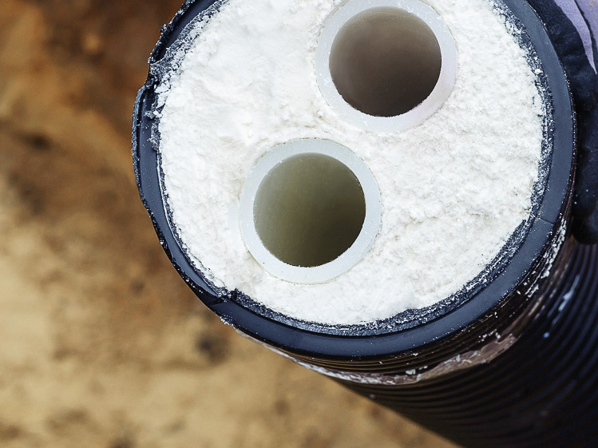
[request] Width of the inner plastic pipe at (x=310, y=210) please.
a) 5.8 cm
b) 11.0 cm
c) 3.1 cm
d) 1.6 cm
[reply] a
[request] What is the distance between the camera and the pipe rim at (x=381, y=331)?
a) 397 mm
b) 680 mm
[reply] a
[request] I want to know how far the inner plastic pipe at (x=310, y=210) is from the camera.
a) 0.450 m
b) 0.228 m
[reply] a
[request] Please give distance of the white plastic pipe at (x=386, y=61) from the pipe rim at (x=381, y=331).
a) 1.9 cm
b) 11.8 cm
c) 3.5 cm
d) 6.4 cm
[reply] b
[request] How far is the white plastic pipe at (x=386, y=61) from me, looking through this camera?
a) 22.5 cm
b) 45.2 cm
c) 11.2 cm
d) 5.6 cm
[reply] b
